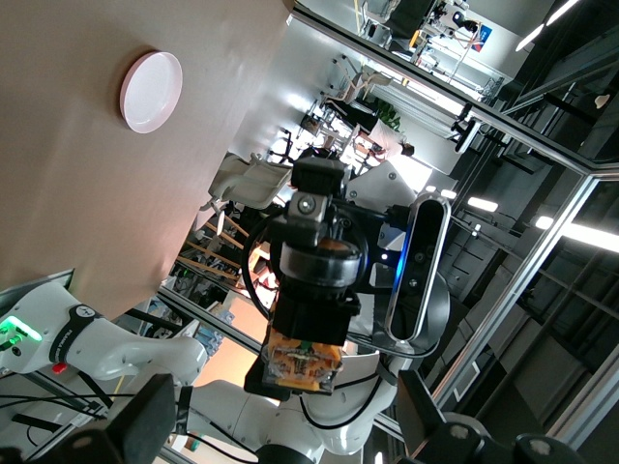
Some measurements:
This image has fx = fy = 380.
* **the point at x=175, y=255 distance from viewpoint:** 148.2 cm.
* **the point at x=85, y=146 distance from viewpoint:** 73.2 cm.
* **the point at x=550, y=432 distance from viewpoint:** 85.8 cm.
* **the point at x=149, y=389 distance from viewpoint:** 13.3 cm.
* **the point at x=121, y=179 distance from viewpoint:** 89.2 cm.
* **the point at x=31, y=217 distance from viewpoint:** 69.8 cm.
